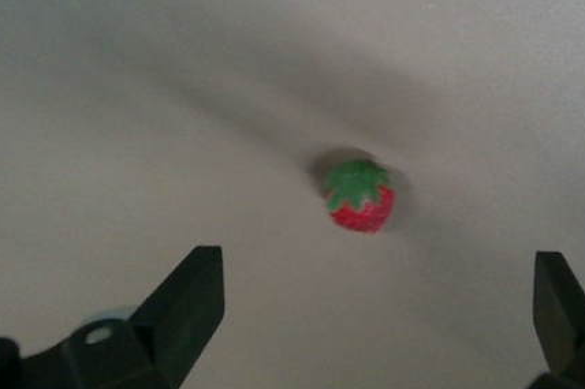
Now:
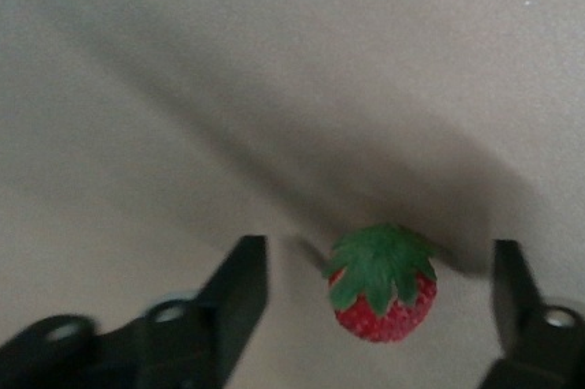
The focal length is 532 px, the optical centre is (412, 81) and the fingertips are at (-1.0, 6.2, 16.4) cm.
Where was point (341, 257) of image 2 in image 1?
[329, 183]
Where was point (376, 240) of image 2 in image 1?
[351, 170]
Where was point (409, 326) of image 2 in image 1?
[380, 218]
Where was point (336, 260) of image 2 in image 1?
[326, 184]
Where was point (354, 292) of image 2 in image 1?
[341, 201]
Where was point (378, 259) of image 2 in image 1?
[354, 181]
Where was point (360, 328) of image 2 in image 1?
[347, 222]
